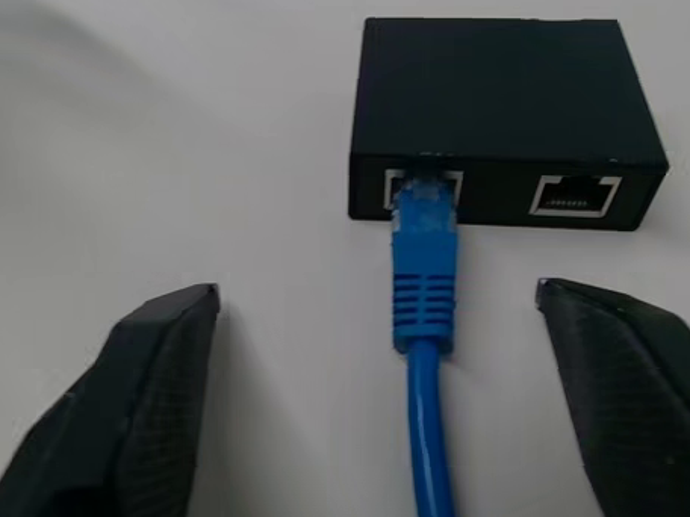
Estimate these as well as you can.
Q1. Tell me which of the spot at column 633, row 88 and the spot at column 167, row 82 is more distant from the lens.
[A] the spot at column 633, row 88
[B] the spot at column 167, row 82
A1. [B] the spot at column 167, row 82

Q2. I want to know how far the spot at column 563, row 461 is from the camera.
[A] 16.0 cm
[B] 9.2 cm
A2. [B] 9.2 cm

Q3. Distance of the spot at column 563, row 461 relative to the spot at column 415, row 469?
[A] 19.5 cm
[B] 2.3 cm
[C] 4.7 cm
[D] 9.5 cm
A3. [B] 2.3 cm

Q4. what depth is the spot at column 415, row 469 at
[A] 24.8 cm
[B] 9.0 cm
[C] 12.6 cm
[D] 17.7 cm
A4. [B] 9.0 cm

Q5. How much distance separates the camera from the spot at column 307, row 333?
[A] 51.4 cm
[B] 23.6 cm
[C] 111.7 cm
[D] 10.9 cm
A5. [D] 10.9 cm

Q6. Work out how far the spot at column 471, row 328 is from the spot at column 406, row 59.
[A] 5.8 cm
[B] 10.1 cm
[C] 30.8 cm
[D] 17.7 cm
A6. [A] 5.8 cm

Q7. Could you estimate how far the spot at column 471, row 328 is from the camera?
[A] 10.9 cm
[B] 5.3 cm
A7. [A] 10.9 cm

Q8. Guess how far the spot at column 406, row 59 is from the lens.
[A] 36.5 cm
[B] 62.2 cm
[C] 12.6 cm
[D] 21.5 cm
A8. [C] 12.6 cm

